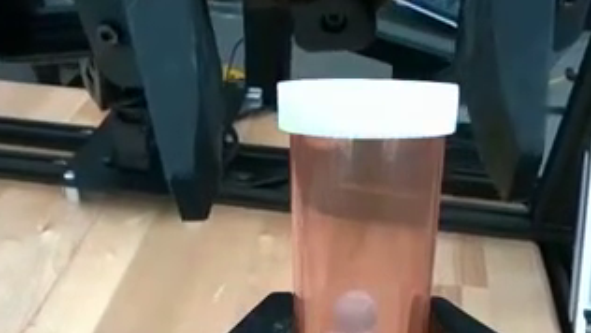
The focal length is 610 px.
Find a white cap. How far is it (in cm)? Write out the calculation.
Location: (330, 107)
Edge pixels: (279, 109), (457, 109)
Apparent span = 457 - 279 = 178 px
Real span ≈ 2.6 cm
Depth = focal length · real span / apparent span = 610 · 2.6 / 178 = 8.9 cm
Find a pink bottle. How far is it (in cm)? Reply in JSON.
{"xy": [367, 126], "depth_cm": 8.5}
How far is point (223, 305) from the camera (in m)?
0.45
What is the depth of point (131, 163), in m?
0.52
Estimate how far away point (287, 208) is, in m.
0.54
